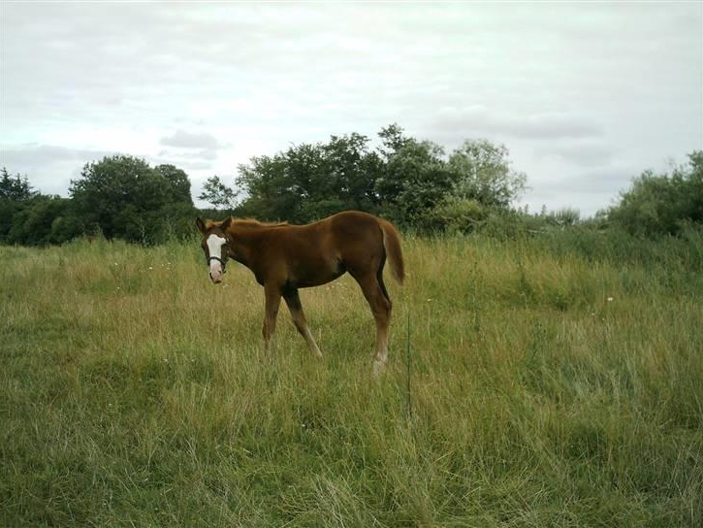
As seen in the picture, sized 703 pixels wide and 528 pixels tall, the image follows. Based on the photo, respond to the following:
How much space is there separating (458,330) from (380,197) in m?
34.9

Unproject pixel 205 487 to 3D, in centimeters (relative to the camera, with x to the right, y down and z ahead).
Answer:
(-89, 136, 335)

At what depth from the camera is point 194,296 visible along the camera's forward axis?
9.13 meters

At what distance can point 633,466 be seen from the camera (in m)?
3.41

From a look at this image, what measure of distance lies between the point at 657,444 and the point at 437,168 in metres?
33.7

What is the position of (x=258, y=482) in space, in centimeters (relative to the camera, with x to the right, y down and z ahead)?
(-59, 139, 350)

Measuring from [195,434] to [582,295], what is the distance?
6.36 metres

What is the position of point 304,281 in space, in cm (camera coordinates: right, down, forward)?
(-54, 21, 643)

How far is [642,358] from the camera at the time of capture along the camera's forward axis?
489 cm

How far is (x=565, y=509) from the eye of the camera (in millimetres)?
2970

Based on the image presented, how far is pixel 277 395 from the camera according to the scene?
452cm

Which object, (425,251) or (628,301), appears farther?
(425,251)

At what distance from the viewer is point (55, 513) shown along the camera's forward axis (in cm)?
324

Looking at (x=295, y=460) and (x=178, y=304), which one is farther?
(x=178, y=304)

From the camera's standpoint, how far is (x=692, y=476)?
3.25 meters

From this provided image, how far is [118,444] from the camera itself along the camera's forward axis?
156 inches

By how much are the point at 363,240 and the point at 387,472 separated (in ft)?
10.5

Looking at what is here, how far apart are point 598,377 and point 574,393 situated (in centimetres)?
41

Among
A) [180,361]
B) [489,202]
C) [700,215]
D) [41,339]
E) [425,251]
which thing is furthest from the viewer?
[489,202]

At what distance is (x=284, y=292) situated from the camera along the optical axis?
6562mm

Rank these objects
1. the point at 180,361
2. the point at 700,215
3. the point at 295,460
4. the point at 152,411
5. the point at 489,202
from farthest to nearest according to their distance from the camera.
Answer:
the point at 489,202
the point at 700,215
the point at 180,361
the point at 152,411
the point at 295,460

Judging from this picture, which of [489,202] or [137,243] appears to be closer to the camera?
[137,243]

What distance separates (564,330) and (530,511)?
350 centimetres
